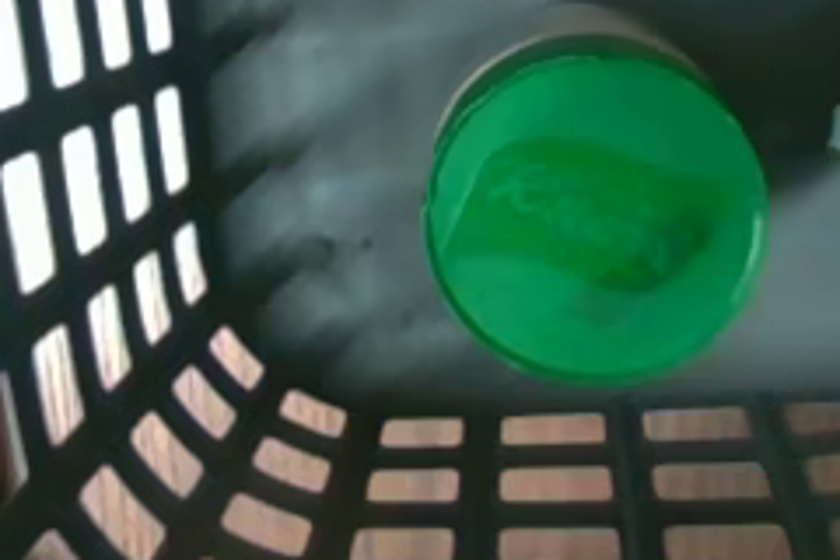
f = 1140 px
Q: Across, is the green lid bigger than 10 cm? (Y/N)
A: N
Q: please estimate depth for the green lid
Use cm.
A: 21.0
